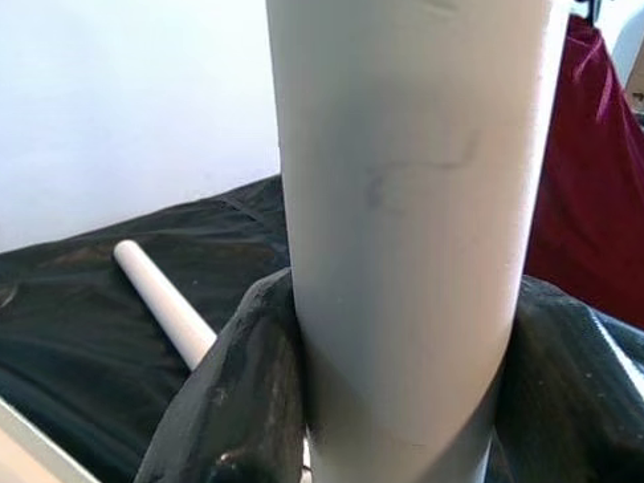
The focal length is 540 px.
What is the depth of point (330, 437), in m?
0.083
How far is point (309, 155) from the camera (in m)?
0.066
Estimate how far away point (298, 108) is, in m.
0.065
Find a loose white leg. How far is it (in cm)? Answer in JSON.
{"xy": [162, 295], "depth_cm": 54.2}
